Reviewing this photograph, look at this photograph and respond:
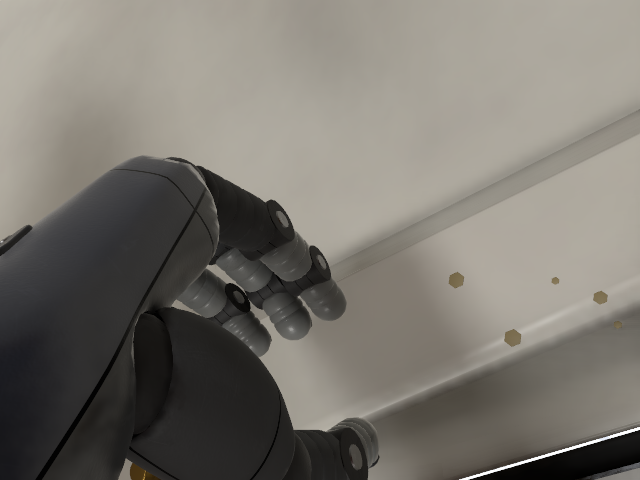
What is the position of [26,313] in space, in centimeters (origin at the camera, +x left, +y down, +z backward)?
(4.2, 1.1, -7.8)

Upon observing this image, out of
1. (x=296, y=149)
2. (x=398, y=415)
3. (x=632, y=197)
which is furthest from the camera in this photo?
(x=296, y=149)

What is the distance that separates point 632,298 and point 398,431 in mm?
114

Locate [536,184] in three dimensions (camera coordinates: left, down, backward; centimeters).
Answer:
(-9.8, -2.5, -24.7)

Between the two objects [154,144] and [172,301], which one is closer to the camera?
[172,301]

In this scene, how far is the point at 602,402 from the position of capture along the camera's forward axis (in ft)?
0.691

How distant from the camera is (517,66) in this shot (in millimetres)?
280

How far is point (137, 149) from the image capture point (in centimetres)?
43.7

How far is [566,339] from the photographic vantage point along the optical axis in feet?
0.733

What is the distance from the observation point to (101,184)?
0.390 feet

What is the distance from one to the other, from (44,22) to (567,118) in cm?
56.3

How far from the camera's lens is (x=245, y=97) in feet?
1.263

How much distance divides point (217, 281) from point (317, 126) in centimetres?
16.6

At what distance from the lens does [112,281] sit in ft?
0.306

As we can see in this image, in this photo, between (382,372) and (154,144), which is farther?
(154,144)

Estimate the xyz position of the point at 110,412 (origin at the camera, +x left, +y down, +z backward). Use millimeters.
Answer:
(31, 25, -80)

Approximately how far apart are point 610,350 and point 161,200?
0.185 m

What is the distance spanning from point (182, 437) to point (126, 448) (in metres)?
0.012

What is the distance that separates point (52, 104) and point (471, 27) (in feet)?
1.364

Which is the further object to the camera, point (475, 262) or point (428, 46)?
point (428, 46)

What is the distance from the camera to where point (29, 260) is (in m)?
0.090

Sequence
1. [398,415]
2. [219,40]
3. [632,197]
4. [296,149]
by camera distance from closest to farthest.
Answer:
[632,197] < [398,415] < [296,149] < [219,40]

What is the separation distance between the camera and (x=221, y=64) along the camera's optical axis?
0.409m
